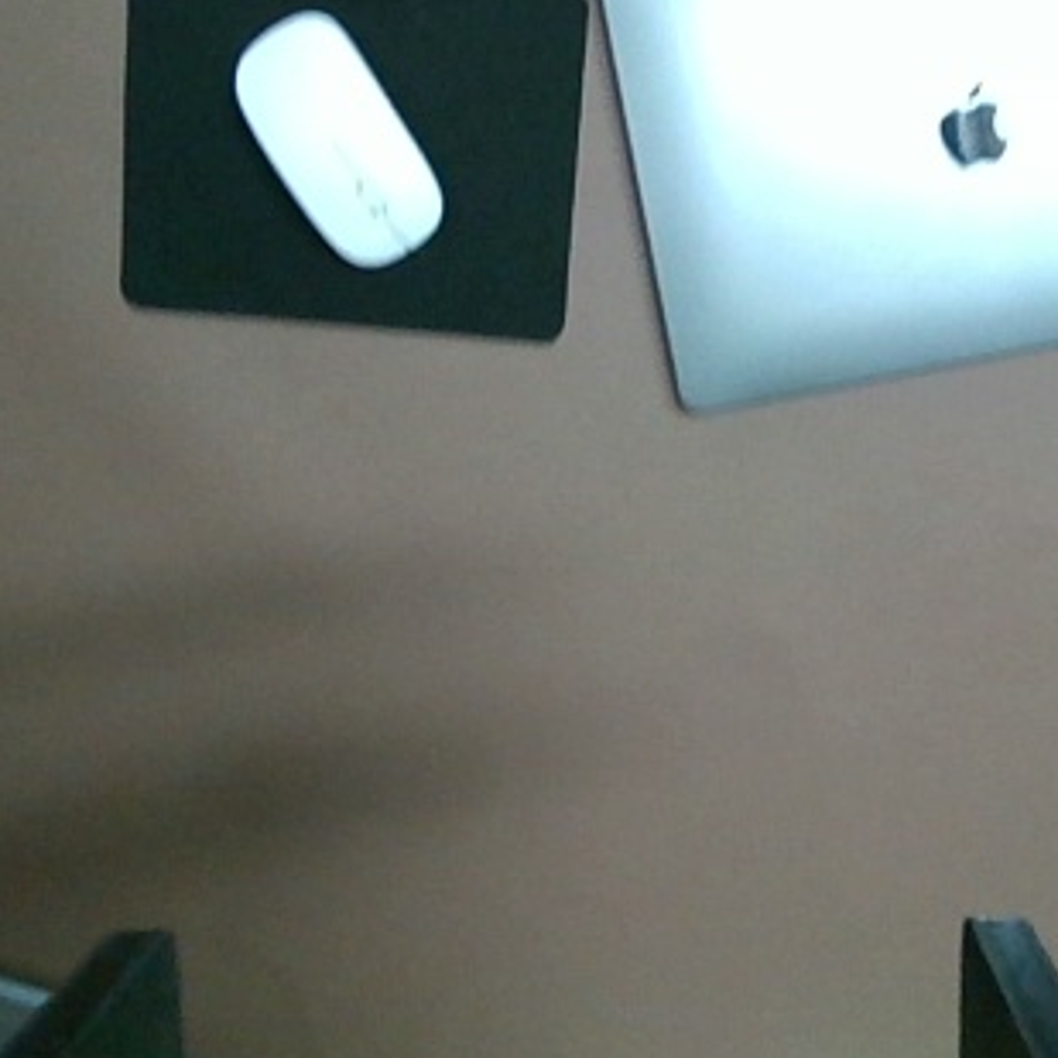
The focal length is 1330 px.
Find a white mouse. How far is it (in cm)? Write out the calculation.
Location: (333, 138)
Opposite edges: (268, 31), (405, 253)
Size in pixels = sqrt((405 - 268)^2 + (253 - 31)^2) = 261 px
Real size ≈ 11.2 cm
Depth = focal length * real size / size in pixels = 1330 * 11.2 / 261 = 57.1 cm
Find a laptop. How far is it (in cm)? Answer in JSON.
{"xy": [980, 114], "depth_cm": 60.1}
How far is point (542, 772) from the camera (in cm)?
66.0
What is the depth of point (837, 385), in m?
0.626
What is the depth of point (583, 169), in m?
0.609
